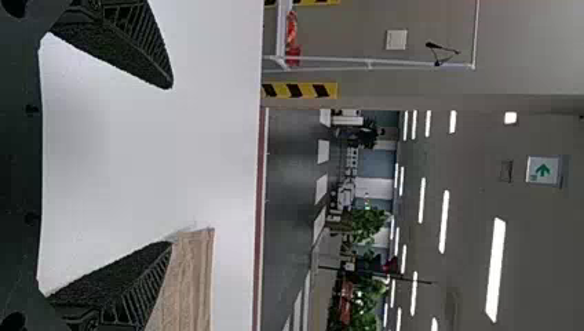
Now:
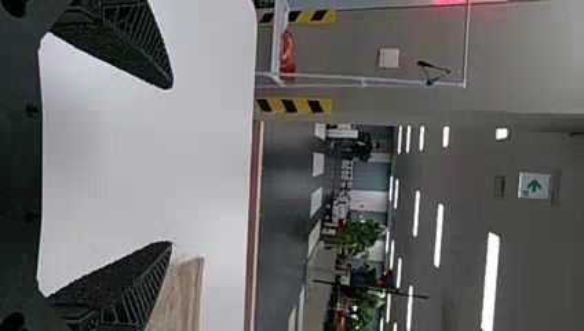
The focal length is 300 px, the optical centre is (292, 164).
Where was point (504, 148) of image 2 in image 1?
[512, 133]
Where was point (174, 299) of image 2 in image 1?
[185, 267]
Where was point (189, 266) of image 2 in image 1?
[199, 235]
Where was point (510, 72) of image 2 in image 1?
[521, 52]
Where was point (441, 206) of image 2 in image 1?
[447, 192]
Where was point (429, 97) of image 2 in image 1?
[435, 79]
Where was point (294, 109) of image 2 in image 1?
[299, 94]
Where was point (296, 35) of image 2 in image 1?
[301, 16]
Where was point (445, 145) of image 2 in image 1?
[452, 131]
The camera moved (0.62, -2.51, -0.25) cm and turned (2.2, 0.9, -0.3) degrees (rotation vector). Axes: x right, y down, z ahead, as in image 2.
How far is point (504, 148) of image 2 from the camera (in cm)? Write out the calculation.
Match in image 1: (512, 133)
Lens distortion: small
Corrected for the turn = (512, 133) rotated by (-2.2, -0.9, 0.3) degrees = (504, 146)
Shift in y = 146 − 148 = -2 px, too small to triangulate
Depth ≈ 353.6 cm
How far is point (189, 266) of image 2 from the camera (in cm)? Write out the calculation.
Match in image 1: (199, 235)
Lens distortion: small
Corrected for the turn = (199, 235) rotated by (-2.2, -0.9, 0.3) degrees = (192, 247)
Shift in y = 247 − 266 = -19 px
Pixels from centre = 247 − 164 = 83 px
Depth = (focal length × move down − pixels from centre × move ahead) ÷ shift = (300 × (-2.51) − 83 × (-0.25)) ÷ (-19) = (-753 − (-20.75)) ÷ (-19) = -732.25 ÷ (-19) = 38.5 cm
